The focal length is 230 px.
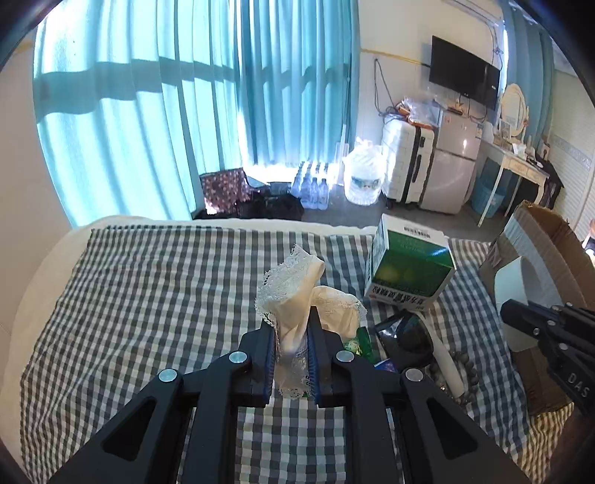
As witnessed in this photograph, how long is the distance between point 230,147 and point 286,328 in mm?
1808

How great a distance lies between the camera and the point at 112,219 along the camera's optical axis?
0.406m

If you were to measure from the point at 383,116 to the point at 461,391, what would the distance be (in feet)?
6.104

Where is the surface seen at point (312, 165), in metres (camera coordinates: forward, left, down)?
(1.622, -0.181, -0.670)

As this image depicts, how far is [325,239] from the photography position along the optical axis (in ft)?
1.130

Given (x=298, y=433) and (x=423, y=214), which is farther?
(x=423, y=214)

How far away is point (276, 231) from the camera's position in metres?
0.348

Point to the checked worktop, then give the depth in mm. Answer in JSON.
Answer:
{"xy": [149, 298], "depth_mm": 283}

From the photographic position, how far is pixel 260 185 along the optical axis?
1.706 metres

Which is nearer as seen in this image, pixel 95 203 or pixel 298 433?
pixel 298 433

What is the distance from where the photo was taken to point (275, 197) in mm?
1520

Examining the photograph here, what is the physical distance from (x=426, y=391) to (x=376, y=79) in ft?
6.367

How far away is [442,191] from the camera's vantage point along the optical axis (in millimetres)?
1401

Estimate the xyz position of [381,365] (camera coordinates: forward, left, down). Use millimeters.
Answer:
(199, -94, 111)

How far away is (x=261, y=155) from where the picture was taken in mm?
1913

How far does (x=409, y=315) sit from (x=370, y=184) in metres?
1.448

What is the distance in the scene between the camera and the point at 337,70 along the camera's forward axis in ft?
4.345

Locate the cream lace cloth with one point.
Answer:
(298,298)

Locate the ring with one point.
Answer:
(517, 283)
